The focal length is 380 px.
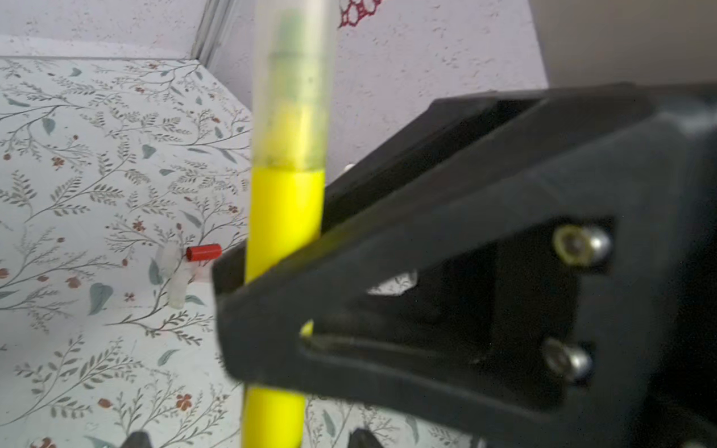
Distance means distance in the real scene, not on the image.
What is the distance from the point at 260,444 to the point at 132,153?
0.457 m

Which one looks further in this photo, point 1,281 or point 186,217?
point 186,217

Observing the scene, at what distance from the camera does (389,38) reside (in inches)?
25.51

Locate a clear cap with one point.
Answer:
(173, 279)

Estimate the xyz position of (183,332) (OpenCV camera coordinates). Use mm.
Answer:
(-163, 95, 326)

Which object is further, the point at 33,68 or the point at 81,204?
the point at 33,68

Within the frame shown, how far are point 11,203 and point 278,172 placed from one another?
0.377 meters

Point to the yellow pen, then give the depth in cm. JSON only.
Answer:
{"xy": [271, 225], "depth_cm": 7.0}

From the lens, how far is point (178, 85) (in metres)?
0.608

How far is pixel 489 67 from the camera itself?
613mm

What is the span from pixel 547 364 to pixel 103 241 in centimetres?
37.6

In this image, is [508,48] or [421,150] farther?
[508,48]

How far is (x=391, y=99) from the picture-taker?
67.1cm

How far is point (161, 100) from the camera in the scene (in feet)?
1.799

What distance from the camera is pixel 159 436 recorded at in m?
0.259

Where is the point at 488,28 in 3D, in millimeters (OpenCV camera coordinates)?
(166, -252, 600)

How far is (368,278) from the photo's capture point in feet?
0.228

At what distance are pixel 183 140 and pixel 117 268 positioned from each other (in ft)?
0.819

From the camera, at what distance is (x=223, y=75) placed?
0.760m

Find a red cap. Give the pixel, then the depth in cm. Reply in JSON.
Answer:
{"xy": [203, 252], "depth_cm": 38.8}
